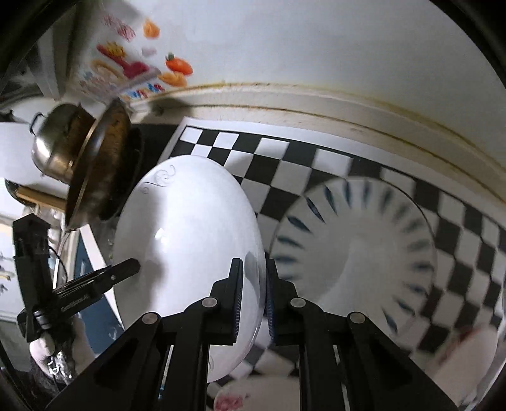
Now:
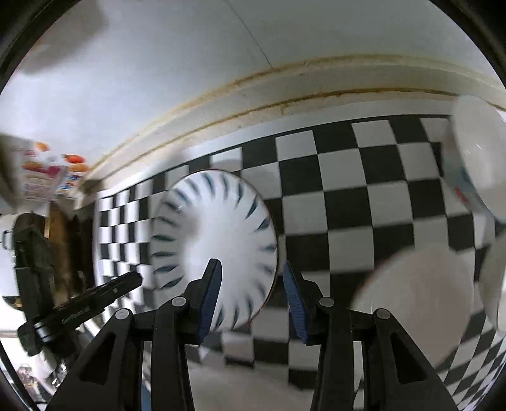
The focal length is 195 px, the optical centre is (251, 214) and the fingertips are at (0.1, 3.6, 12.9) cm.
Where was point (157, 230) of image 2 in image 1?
[298, 212]
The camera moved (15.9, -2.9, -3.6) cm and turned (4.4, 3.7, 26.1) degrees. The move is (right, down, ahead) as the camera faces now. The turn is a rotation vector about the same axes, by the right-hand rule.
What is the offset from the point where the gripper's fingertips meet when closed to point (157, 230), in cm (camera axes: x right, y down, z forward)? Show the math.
Match in image 1: (298, 212)
Lens distortion: small
With the camera's turn undone = (298, 212) rotated by (-4.4, -3.7, -26.1) degrees = (283, 209)
Parallax in x = 283 - 157 = 126 px
Pixels from centre = 283 - 251 = 32 px
Depth = (focal length * move right - pixels from centre * move ahead) / parallax = (195 * 15.9 - 32 * (-3.6)) / 126 = (3100.5 - (-115.2)) / 126 = 3215.7 / 126 = 25.5 cm
Right of the camera: about -13.4 cm
Down from the camera: about 2.2 cm
From the fingertips = (right, down, depth) - fingertips = (-13.4, 2.2, 25.5) - (0.1, 3.6, 12.9) = (-13.5, -1.4, 12.6) cm
Is that point where the fingertips would close? no
